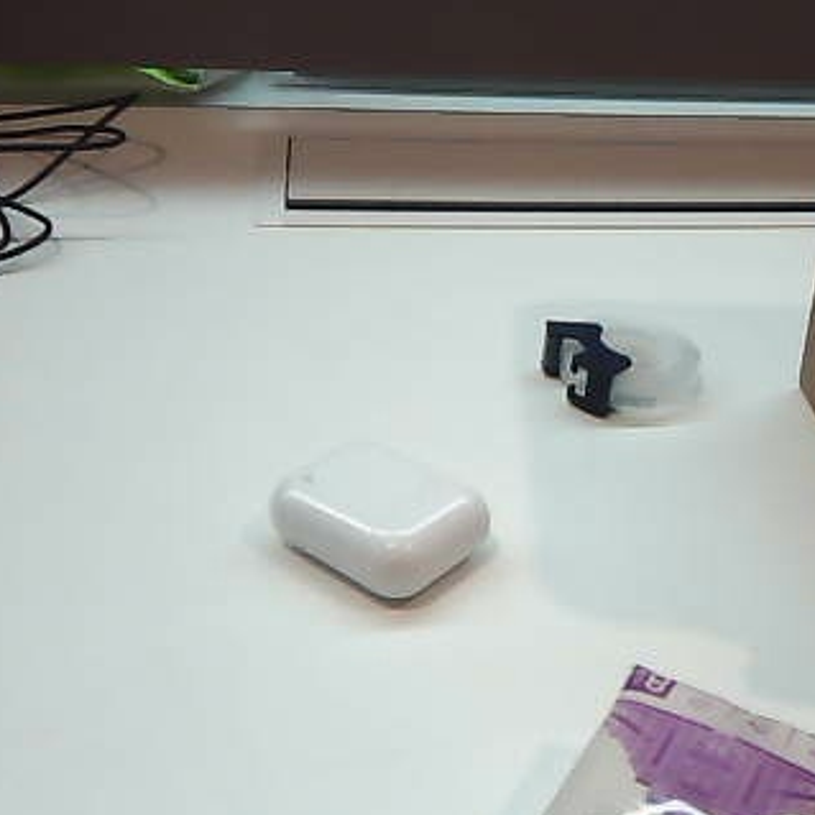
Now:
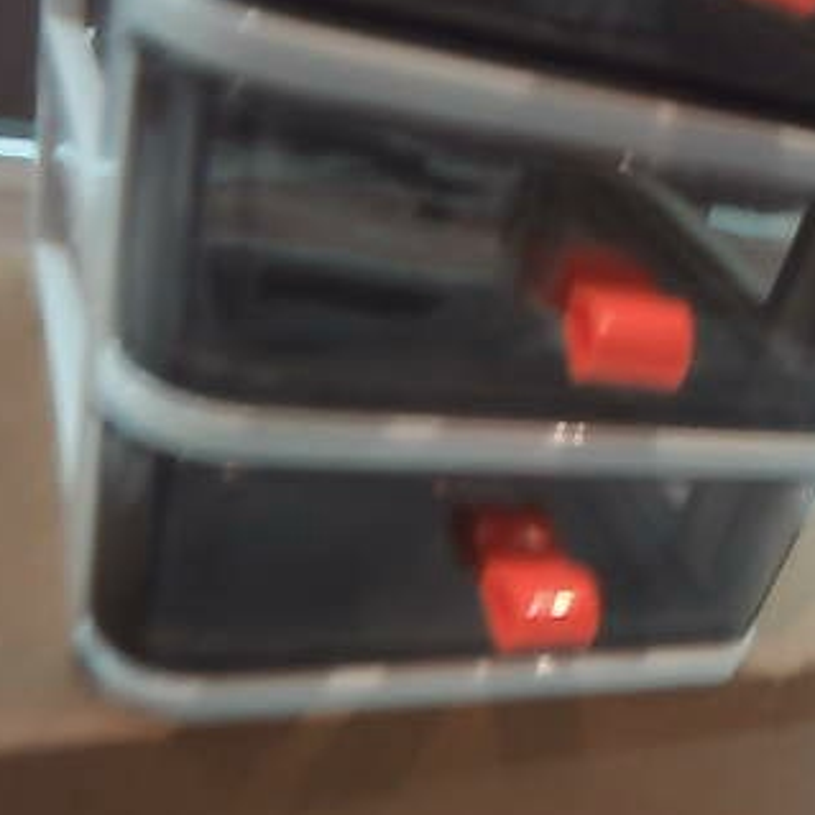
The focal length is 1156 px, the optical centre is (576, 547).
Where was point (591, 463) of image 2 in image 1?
out of view
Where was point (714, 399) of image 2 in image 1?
out of view
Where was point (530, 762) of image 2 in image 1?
out of view
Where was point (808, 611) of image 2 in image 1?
out of view
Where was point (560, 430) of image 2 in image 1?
out of view
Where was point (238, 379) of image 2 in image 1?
out of view
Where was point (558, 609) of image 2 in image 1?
out of view
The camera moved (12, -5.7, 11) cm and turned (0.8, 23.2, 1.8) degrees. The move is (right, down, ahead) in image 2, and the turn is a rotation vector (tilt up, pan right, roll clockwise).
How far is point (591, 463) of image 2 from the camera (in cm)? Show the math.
Match in image 1: out of view, so can't triangulate
Depth by eye ≈ 19.3 cm
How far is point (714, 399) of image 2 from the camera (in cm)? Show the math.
Match in image 1: out of view, so can't triangulate
Depth by eye ≈ 20.3 cm
